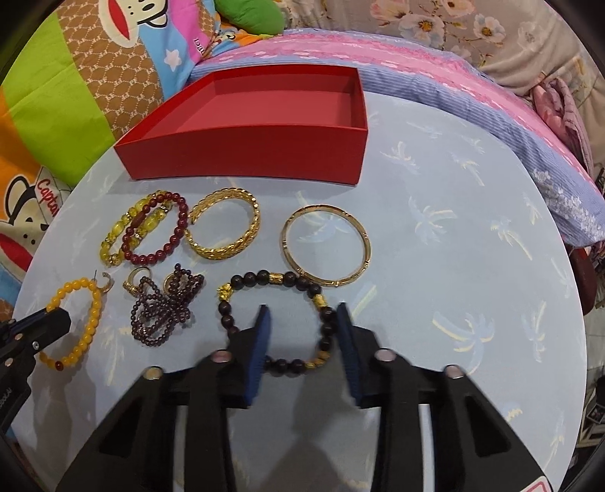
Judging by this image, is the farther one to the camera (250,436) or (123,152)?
(123,152)

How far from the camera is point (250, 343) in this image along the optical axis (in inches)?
3.36

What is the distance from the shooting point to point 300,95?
28.7 cm

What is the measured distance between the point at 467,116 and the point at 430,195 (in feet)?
1.04

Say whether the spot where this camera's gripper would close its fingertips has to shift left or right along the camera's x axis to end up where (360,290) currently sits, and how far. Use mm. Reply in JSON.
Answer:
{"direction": "right", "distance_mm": 31}

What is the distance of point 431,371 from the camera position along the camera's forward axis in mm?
69

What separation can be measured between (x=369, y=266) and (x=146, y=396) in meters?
0.13

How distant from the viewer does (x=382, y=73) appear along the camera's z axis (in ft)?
1.02

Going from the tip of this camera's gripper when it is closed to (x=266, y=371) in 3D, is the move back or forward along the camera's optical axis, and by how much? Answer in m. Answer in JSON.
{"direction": "back", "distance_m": 0.020}

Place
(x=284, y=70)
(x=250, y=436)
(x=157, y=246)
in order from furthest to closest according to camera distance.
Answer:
(x=284, y=70) > (x=157, y=246) > (x=250, y=436)

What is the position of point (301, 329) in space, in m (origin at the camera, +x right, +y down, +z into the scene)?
(-0.001, 0.040, 0.121)

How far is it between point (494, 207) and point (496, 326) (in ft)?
0.40

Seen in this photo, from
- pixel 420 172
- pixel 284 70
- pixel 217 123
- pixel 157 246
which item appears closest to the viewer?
pixel 157 246

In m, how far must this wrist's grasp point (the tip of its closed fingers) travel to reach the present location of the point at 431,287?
0.08

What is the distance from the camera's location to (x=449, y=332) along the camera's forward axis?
0.374ft

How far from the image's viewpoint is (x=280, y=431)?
0.301 ft

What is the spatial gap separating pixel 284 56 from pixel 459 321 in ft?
1.72

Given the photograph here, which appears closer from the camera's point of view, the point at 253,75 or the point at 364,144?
the point at 364,144

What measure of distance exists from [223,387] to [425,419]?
0.341ft

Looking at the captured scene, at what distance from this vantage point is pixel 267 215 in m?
0.16

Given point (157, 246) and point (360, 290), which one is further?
point (157, 246)

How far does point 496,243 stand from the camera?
5.72 inches

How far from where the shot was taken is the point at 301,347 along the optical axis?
0.378 feet

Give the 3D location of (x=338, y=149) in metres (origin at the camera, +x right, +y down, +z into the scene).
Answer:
(0.024, -0.072, 0.149)

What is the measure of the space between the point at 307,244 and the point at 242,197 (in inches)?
2.59

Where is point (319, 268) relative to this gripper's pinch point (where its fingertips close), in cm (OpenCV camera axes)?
(0.8, -2.8, 1.0)

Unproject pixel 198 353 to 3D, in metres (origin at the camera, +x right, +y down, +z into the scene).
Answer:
(-0.059, 0.055, 0.113)
